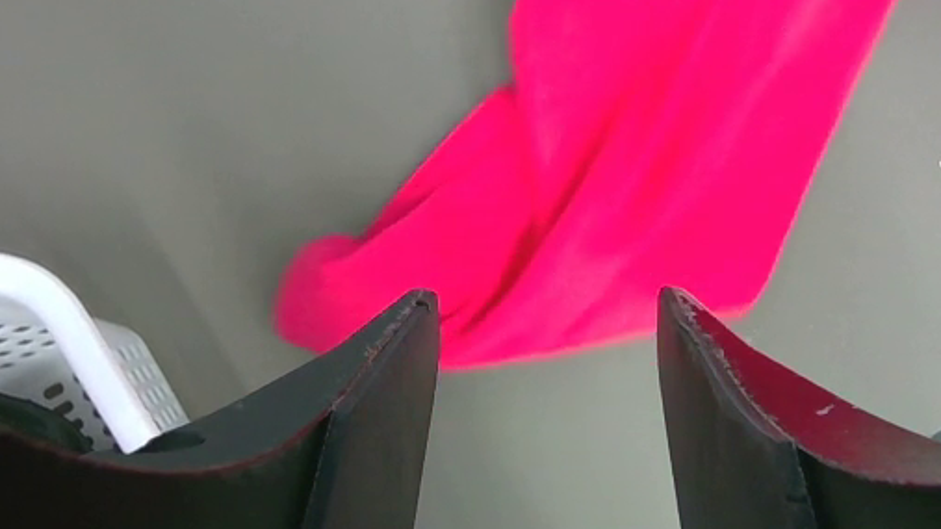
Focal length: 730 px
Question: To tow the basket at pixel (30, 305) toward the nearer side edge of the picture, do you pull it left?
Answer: yes

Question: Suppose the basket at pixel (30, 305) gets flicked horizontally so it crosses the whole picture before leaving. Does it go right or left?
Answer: right

